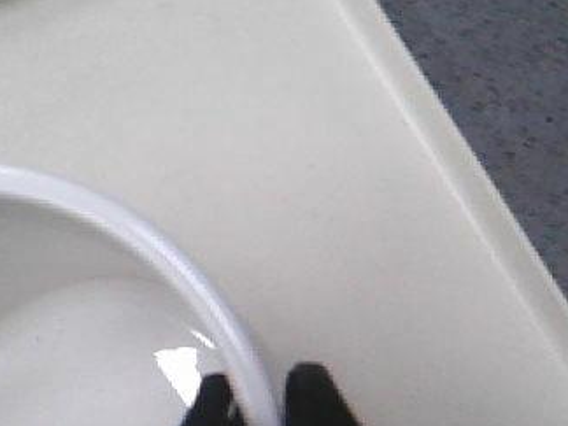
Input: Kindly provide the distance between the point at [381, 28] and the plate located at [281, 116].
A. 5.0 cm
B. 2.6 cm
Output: A. 5.0 cm
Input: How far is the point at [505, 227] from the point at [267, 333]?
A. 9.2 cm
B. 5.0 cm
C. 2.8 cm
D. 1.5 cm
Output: A. 9.2 cm
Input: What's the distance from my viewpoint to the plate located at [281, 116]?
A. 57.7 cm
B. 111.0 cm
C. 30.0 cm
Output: C. 30.0 cm
